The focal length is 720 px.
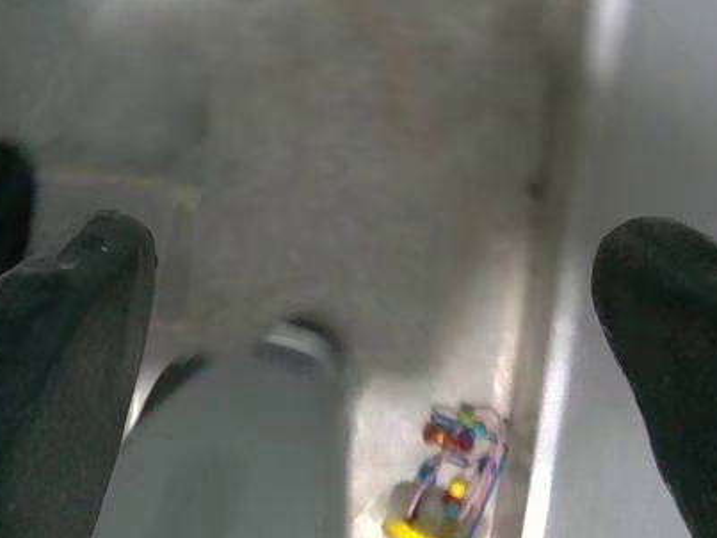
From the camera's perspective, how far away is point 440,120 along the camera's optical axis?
62.7 cm

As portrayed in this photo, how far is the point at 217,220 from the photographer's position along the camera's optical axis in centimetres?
62.2

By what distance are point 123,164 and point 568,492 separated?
0.438m

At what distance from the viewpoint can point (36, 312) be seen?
2.70 inches

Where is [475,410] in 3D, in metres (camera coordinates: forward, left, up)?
(0.646, -0.100, -0.121)

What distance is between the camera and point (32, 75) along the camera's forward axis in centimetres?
60.4

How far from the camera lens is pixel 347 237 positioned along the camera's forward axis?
0.629 meters

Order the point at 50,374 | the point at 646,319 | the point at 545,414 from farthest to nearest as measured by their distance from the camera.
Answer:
the point at 545,414
the point at 646,319
the point at 50,374

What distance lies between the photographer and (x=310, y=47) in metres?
0.616

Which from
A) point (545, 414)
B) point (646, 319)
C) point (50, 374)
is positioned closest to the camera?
point (50, 374)

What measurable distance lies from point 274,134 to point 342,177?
2.74 inches

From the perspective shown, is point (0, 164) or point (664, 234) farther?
point (0, 164)

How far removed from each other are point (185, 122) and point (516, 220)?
0.301 meters

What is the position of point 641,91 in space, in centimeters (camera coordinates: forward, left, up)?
(49.8, -19.3, 12.2)

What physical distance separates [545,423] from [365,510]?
0.180 meters

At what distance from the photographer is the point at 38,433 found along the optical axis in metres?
0.063

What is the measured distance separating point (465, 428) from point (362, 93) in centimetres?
30.2

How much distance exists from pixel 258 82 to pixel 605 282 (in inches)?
21.70

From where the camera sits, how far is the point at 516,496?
60.8 centimetres

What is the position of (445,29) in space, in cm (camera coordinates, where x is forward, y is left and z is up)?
(62.1, -7.6, 20.9)

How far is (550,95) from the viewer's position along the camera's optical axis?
2.040 ft

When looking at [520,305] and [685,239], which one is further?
[520,305]
